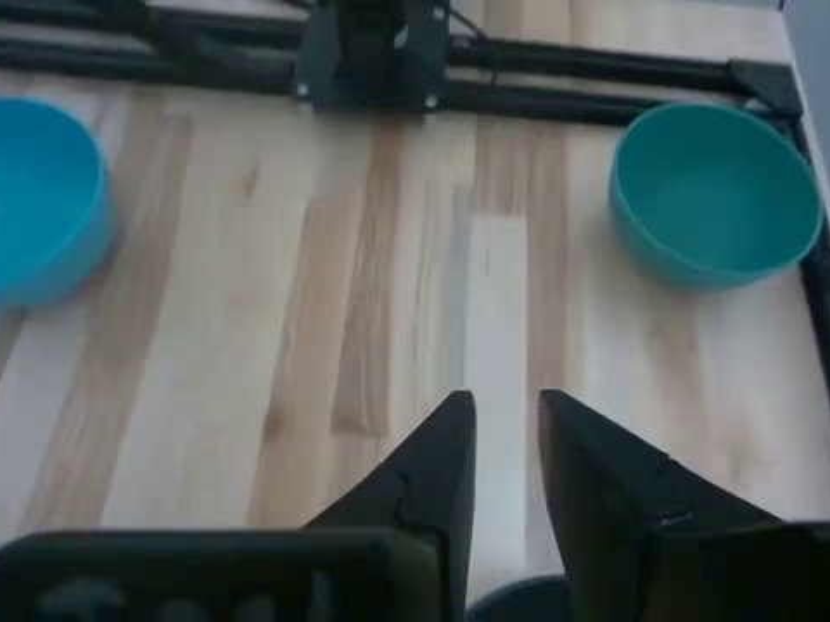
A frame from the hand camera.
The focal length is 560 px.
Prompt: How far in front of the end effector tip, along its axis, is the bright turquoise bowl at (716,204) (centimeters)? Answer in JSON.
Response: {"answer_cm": 35.7}

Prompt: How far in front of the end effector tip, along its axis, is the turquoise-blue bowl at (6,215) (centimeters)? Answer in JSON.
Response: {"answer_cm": 29.9}

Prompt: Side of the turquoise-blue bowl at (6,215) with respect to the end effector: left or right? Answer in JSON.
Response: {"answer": "left"}

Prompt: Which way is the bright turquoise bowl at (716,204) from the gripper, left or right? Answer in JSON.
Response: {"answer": "right"}

